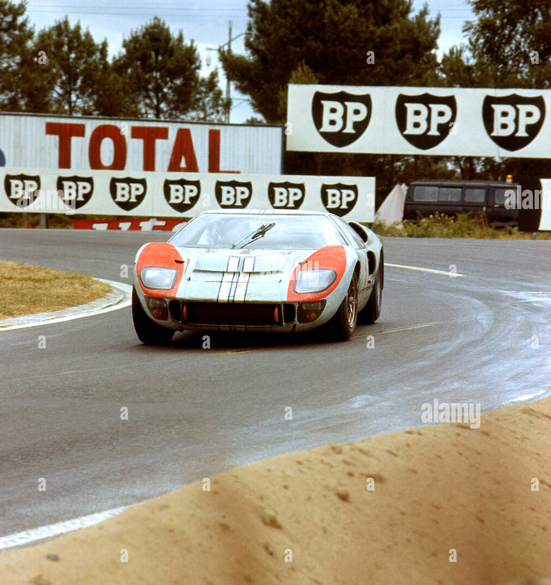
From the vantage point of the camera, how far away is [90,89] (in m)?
53.2

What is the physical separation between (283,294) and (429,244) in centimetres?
1574

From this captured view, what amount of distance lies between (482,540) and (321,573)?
778 mm

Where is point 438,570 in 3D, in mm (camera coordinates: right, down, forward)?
(610, 1042, 3567)

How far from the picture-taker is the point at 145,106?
185 ft

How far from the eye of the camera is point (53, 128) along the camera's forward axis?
108 feet

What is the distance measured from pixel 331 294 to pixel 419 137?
25689mm

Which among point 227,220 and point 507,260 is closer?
point 227,220

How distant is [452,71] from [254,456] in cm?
4844

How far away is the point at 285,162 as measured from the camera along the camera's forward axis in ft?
141

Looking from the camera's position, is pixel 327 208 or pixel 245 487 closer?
pixel 245 487

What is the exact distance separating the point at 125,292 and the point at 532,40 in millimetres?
46575

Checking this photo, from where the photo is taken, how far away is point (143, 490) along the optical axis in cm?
420

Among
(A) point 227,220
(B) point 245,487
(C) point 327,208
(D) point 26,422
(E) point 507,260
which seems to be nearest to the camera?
(B) point 245,487

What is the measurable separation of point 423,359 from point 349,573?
4345 millimetres

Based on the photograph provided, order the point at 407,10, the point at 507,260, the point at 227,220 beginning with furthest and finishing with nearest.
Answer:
1. the point at 407,10
2. the point at 507,260
3. the point at 227,220

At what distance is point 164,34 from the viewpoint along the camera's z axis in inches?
2178

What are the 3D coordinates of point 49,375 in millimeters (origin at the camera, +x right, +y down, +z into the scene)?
(-1637, 602, 6932)

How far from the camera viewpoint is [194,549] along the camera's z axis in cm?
348

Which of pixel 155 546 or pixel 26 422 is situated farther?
pixel 26 422

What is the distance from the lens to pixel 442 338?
8.78 metres

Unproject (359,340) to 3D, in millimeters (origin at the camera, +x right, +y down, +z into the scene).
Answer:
(760, 438, 8683)

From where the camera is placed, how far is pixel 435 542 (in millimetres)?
3762
